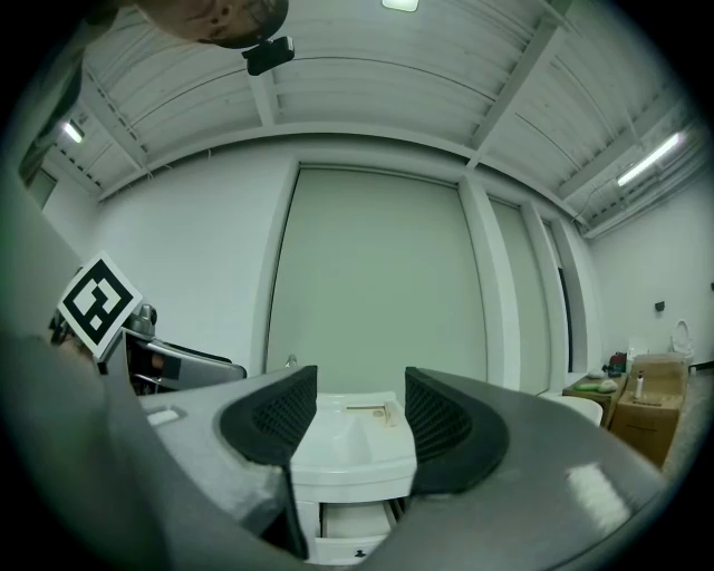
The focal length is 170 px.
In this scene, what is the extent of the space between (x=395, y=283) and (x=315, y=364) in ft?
2.281

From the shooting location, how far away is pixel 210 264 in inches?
33.17

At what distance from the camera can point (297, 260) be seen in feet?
3.457

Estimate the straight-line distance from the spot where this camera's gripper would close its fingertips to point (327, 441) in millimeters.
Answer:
775

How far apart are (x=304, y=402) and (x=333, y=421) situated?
75.8cm

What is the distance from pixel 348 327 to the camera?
980 mm

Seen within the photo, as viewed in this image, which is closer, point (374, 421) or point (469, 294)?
point (374, 421)

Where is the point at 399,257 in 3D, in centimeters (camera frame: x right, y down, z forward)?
(29.2, -19.4, 112.4)

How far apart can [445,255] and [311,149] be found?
4.407ft

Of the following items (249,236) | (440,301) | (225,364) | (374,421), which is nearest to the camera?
(225,364)

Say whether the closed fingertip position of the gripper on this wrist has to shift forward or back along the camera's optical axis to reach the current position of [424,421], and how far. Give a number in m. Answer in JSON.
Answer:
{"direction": "back", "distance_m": 0.036}

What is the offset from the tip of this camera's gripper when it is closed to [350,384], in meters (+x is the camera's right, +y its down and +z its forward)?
(-0.030, 0.521, 0.794)

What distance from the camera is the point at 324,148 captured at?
1.120 metres

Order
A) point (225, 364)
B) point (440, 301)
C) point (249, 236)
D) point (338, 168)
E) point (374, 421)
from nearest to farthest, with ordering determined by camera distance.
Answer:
point (225, 364), point (374, 421), point (249, 236), point (440, 301), point (338, 168)

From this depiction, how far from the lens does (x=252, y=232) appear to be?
0.916 meters

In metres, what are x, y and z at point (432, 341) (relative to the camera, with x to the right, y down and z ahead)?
(0.482, 0.362, 1.004)

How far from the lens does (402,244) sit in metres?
1.150

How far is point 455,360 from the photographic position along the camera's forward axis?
3.234 ft

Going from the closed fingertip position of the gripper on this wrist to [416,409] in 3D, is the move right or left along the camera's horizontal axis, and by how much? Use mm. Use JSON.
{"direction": "right", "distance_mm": 40}

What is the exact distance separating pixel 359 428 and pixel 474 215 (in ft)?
5.387

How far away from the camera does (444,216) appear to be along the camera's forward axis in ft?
4.144

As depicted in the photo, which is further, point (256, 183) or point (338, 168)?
point (338, 168)

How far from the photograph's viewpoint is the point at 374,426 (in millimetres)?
559

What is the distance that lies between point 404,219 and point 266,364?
1363 mm

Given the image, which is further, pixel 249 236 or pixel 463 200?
pixel 463 200

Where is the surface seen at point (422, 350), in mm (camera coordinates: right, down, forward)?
(409, 410, 985)

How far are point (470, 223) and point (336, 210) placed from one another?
3.695 feet
